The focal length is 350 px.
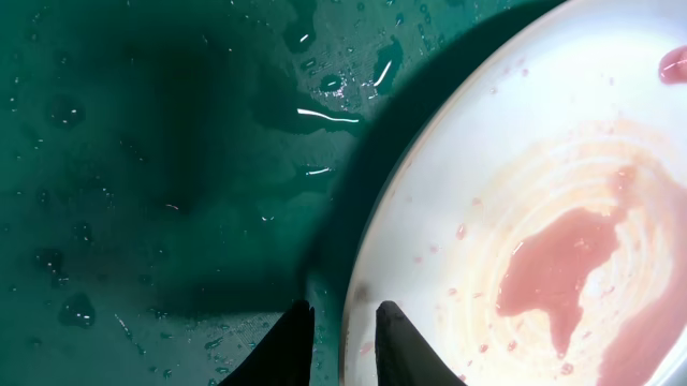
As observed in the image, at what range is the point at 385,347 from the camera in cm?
7.5

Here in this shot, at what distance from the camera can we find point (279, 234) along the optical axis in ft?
0.309

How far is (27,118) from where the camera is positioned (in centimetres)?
7.3

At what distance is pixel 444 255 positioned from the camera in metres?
0.113

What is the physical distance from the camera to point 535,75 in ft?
0.339

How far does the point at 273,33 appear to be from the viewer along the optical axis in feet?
0.267

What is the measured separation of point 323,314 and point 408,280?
0.029 metres

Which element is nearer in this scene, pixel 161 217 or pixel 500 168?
pixel 161 217

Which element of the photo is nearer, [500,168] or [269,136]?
[269,136]

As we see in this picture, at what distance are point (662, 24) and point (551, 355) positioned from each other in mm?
125

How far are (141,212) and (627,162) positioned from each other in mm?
157

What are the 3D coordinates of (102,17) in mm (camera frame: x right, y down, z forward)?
(-51, -37, 72)

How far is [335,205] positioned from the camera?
0.316 ft

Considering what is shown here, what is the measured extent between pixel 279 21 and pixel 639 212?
14.7 centimetres

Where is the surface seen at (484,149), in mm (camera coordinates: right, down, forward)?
(43, -13, 106)

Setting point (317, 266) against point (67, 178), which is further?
point (317, 266)

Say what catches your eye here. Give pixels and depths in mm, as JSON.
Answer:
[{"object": "white plate", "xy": [558, 140], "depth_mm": 113}, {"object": "turquoise tray", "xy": [162, 161], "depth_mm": 82}]

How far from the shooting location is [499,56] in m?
0.098
